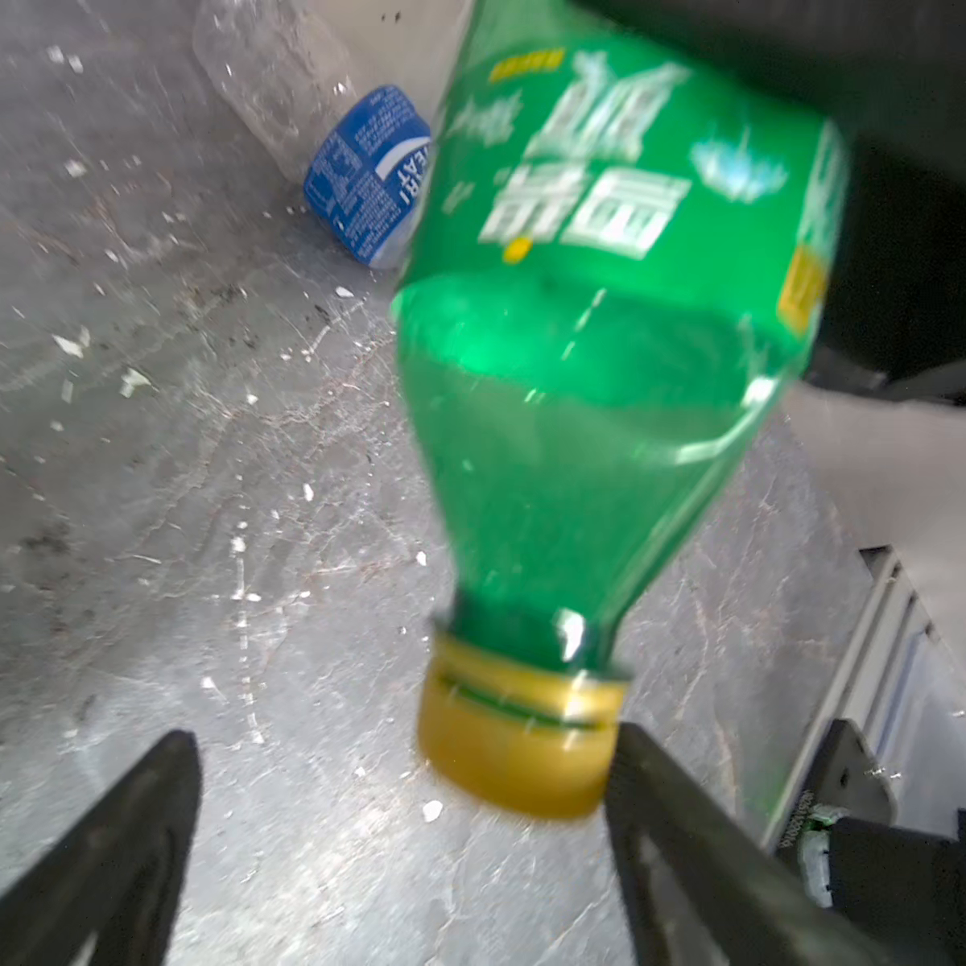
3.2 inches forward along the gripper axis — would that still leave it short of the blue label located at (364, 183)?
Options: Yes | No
Yes
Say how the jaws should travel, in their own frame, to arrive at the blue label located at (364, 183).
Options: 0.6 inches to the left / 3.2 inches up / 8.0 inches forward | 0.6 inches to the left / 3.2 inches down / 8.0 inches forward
0.6 inches to the left / 3.2 inches up / 8.0 inches forward
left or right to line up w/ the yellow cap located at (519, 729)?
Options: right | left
right
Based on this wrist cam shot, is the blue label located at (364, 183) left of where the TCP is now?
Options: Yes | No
Yes
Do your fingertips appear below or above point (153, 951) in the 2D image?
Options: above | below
above
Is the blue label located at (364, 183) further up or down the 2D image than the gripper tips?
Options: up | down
up
